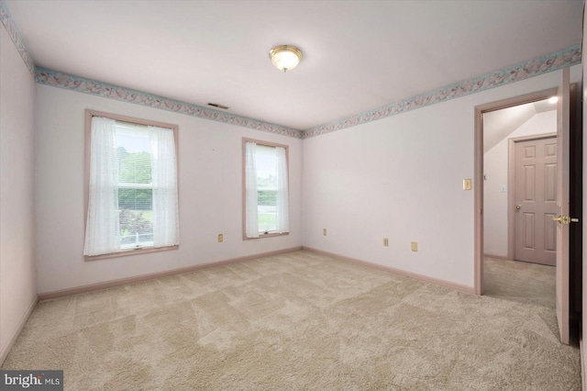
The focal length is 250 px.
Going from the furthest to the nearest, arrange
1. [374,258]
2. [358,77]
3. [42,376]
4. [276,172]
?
[276,172] → [374,258] → [358,77] → [42,376]

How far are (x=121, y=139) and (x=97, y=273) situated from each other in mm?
1652

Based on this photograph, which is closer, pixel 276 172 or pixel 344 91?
pixel 344 91

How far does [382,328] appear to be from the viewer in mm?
2092

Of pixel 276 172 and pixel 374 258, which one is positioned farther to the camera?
pixel 276 172

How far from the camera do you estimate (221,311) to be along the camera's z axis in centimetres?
240

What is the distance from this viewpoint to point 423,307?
247 cm

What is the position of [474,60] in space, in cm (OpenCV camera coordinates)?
(179, -134, 246)

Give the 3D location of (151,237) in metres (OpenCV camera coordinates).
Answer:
(-1.91, 0.56, 3.36)

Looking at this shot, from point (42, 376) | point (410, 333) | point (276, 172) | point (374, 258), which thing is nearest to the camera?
point (42, 376)

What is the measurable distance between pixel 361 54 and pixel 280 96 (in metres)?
1.32

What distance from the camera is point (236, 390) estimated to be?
1428 millimetres

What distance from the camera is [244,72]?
8.87 feet

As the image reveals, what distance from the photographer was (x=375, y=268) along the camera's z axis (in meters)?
3.79

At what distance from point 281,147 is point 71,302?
3.63m

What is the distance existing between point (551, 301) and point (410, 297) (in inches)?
55.1

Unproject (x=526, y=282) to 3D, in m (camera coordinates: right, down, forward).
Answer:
(2.94, 1.09, 3.14)

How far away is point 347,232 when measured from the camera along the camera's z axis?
4.28 metres

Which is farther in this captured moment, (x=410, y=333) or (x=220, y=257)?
(x=220, y=257)

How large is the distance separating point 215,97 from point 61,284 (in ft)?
9.31

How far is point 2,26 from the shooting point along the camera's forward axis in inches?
68.9

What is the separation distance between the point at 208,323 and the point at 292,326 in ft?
2.41

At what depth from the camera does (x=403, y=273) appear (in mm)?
3475
